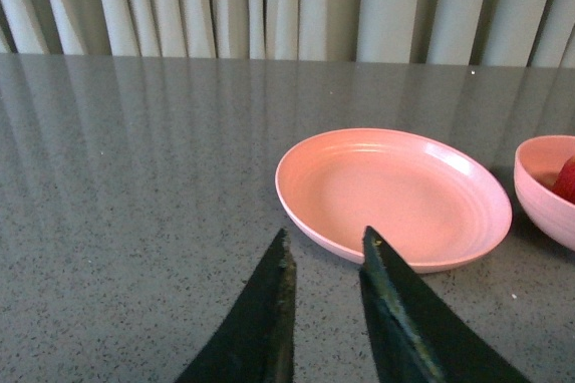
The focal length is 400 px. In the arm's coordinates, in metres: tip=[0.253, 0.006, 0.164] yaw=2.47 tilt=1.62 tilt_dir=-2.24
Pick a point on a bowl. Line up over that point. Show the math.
Bowl: pixel (555, 208)
Where the gripper would land: below the image
Gap right in the image ≈ 0.189 m
Gap up in the image ≈ 0.149 m
Image right, in the arm's axes = (cos(yaw), sin(yaw)) = (cos(2.47), sin(2.47)) = (-0.783, 0.622)
Image up, in the arm's axes = (-sin(yaw), cos(yaw)) = (-0.622, -0.783)
Move = gap right × image right + gap up × image up = 0.189 × (-0.783, 0.622) + 0.149 × (-0.622, -0.783) = (-0.241, 0.001) m
New position = tip + move = (0.253, 0.006) + (-0.241, 0.001) = (0.012, 0.007) m
Length of the move = √((-0.241)² + 0.001²) = 0.241 m
Lined up before the move (within 0.02 m)? 0.241 ≥ 0.02, so no
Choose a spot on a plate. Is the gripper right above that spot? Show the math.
Plate: pixel (394, 195)
Where the gripper would land: below the image
Gap right in the image ≈ 0.100 m
Gap up in the image ≈ 0.223 m
Image right, in the arm's axes = (cos(yaw), sin(yaw)) = (cos(2.47), sin(2.47)) = (-0.783, 0.622)
Image up, in the arm's axes = (-sin(yaw), cos(yaw)) = (-0.622, -0.783)
Move = gap right × image right + gap up × image up = 0.100 × (-0.783, 0.622) + 0.223 × (-0.622, -0.783) = (-0.217, -0.112) m
New position = tip + move = (0.253, 0.006) + (-0.217, -0.112) = (0.036, -0.106) m
Length of the move = √((-0.217)² + (-0.112)²) = 0.244 m
Lined up (within 0.02 m)? 0.244 ≥ 0.02, so no
